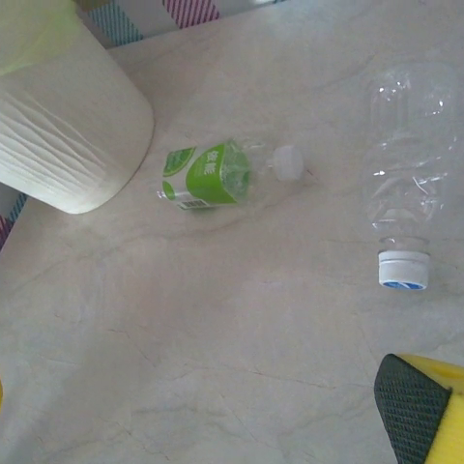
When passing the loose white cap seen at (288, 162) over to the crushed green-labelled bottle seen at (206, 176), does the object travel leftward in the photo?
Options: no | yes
yes
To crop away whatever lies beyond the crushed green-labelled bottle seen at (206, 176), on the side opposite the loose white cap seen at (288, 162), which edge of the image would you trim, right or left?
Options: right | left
left
